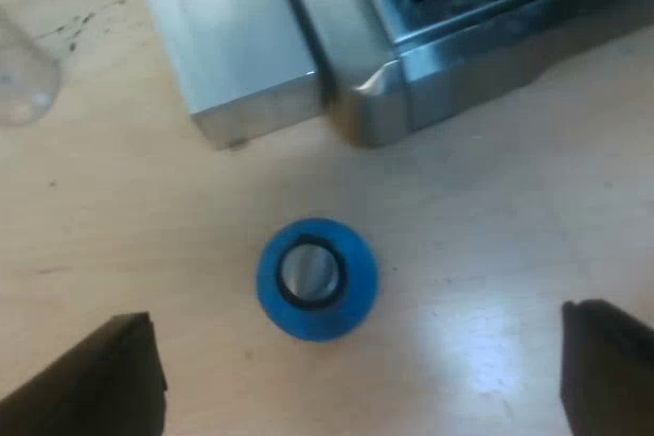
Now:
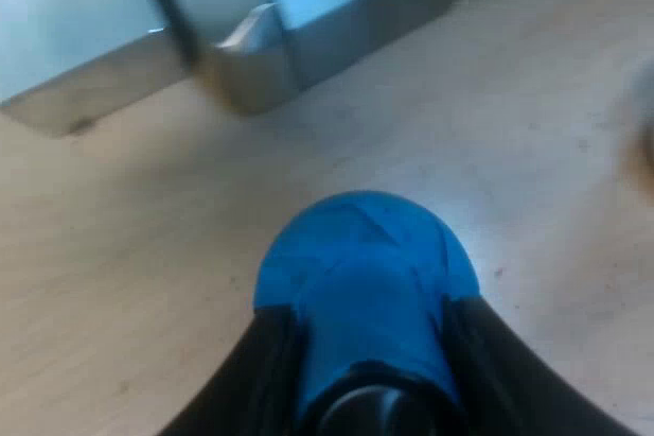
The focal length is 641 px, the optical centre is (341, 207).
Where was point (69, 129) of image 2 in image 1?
[230, 144]
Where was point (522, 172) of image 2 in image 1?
[589, 221]
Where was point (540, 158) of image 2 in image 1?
[606, 211]
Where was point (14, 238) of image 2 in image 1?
[175, 223]
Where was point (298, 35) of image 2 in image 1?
[415, 86]
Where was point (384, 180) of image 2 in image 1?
[468, 214]
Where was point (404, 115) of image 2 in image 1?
[491, 162]
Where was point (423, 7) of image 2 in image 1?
[515, 76]
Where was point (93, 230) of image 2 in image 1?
[234, 225]
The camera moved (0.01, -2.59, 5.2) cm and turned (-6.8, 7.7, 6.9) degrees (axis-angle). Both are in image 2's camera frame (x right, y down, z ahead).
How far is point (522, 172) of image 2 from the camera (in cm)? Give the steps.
Same point in image 1: (589, 221)
Lens distortion: small
With the camera's turn undone = (589, 221) rotated by (6.8, -7.7, -6.9) degrees = (491, 122)
Parallax in y = 122 − 172 = -50 px
Pixels from centre = 122 − 207 = -85 px
Depth = (focal length × move down − pixels from centre × move ahead) / parallax = (641 × (-2.59) − (-85) × 5.2) / (-50) = (-1660.19 − (-442)) / (-50) = -1218.19 / (-50) = 24.4 cm
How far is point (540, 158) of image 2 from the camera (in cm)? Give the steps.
Same point in image 1: (606, 211)
Lens distortion: small
With the camera's turn undone = (606, 211) rotated by (6.8, -7.7, -6.9) degrees = (506, 110)
Parallax in y = 110 − 158 = -48 px
Pixels from centre = 110 − 207 = -97 px
Depth = (focal length × move down − pixels from centre × move ahead) / parallax = (641 × (-2.59) − (-97) × 5.2) / (-48) = (-1660.19 − (-504.4)) / (-48) = -1155.79 / (-48) = 24.1 cm
